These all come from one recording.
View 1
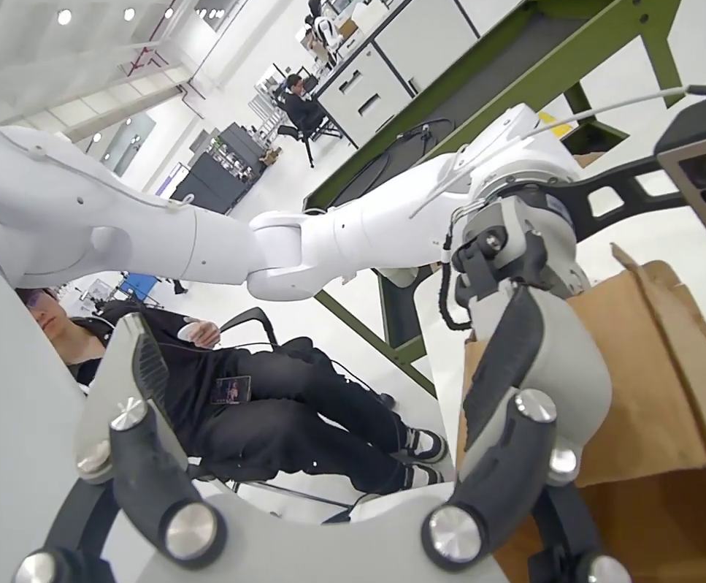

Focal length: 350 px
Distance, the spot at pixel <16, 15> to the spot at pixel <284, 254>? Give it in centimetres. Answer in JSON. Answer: {"answer_cm": 555.8}
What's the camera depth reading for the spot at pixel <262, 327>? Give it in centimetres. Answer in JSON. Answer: {"answer_cm": 114.9}
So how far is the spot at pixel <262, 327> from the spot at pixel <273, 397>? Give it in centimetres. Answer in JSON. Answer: {"answer_cm": 28.9}
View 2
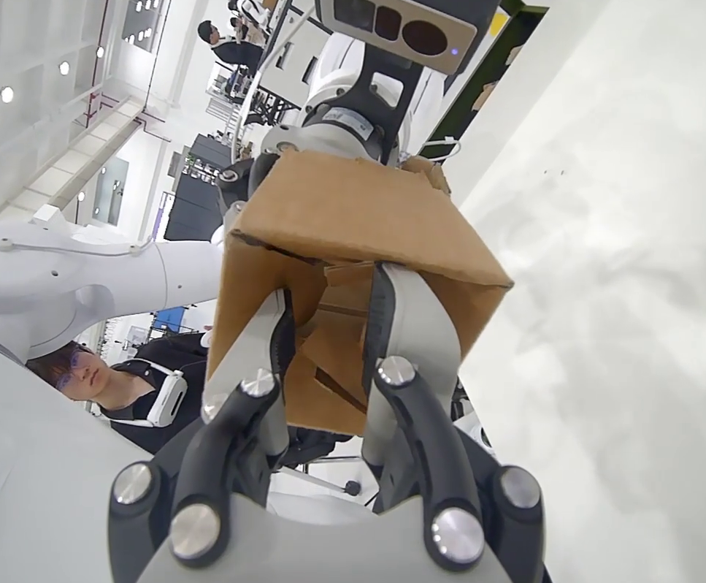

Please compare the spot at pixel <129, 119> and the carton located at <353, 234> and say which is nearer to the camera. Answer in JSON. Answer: {"answer": "carton located at <353, 234>"}
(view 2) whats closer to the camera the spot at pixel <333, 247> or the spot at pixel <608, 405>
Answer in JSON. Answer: {"answer": "spot at pixel <333, 247>"}
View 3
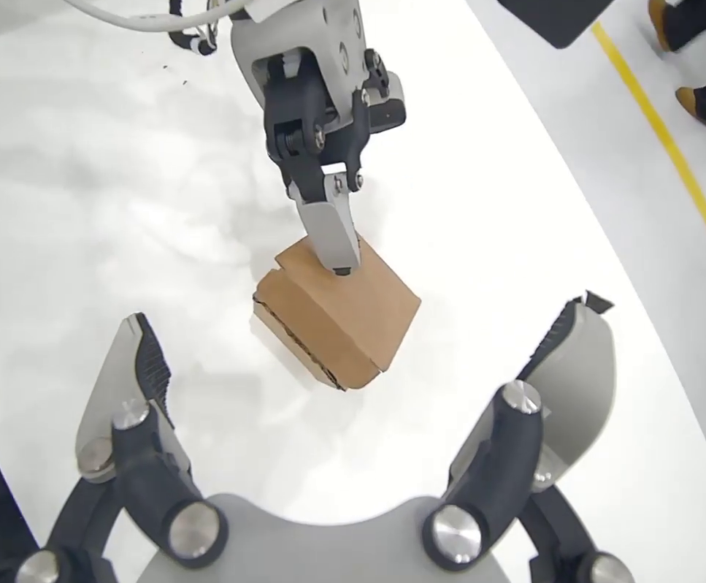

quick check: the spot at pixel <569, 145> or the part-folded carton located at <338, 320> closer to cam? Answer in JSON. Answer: {"answer": "part-folded carton located at <338, 320>"}
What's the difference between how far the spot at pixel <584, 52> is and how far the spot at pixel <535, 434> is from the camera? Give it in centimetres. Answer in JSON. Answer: {"answer_cm": 140.8}
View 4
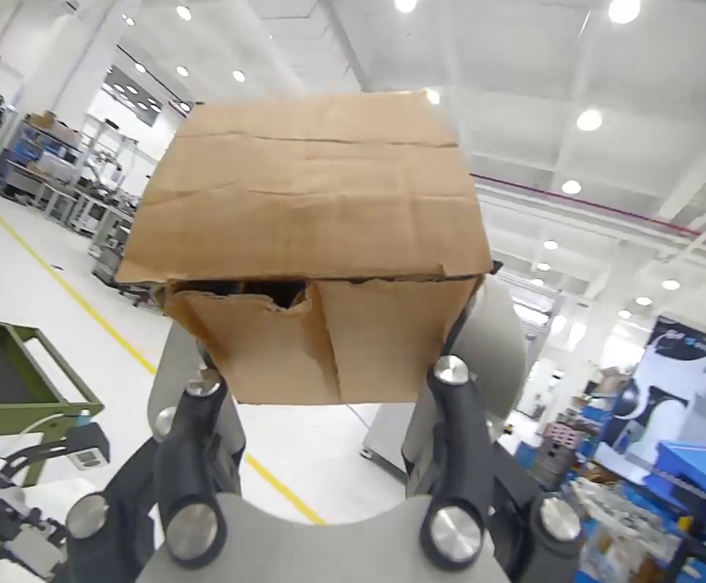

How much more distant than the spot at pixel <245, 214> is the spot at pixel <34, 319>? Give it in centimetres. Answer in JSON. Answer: {"answer_cm": 242.1}
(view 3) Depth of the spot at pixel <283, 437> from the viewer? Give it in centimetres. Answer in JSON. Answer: {"answer_cm": 27.7}
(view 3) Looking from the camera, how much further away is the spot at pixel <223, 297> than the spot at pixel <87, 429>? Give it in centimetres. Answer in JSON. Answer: {"answer_cm": 20.1}
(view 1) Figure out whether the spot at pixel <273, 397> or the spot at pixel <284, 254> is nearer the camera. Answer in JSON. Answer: {"answer": "spot at pixel <284, 254>"}
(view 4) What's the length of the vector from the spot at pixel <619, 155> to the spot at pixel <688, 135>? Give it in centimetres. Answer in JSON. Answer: {"answer_cm": 79.3}
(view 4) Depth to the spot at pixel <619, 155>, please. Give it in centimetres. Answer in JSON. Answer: {"answer_cm": 442.9}
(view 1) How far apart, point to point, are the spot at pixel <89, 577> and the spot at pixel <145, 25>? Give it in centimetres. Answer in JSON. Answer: {"answer_cm": 736.0}
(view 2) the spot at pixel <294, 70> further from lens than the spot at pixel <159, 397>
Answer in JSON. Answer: {"answer": true}
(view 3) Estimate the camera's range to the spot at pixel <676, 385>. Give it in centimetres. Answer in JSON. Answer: {"answer_cm": 39.3}
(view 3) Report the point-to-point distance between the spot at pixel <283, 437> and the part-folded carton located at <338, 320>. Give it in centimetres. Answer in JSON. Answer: {"answer_cm": 15.2}
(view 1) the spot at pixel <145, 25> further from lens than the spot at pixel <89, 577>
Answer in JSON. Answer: {"answer": true}
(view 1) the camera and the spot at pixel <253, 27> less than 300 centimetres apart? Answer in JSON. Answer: {"answer": false}
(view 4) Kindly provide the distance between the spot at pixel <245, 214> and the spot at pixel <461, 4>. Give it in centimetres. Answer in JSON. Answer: {"answer_cm": 472.6}
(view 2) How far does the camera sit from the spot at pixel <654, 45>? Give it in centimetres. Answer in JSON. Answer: {"answer_cm": 34.4}
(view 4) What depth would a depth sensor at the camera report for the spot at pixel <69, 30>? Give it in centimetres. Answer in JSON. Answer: {"answer_cm": 458.9}
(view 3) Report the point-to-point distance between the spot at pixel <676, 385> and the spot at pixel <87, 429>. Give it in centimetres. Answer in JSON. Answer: {"answer_cm": 54.0}
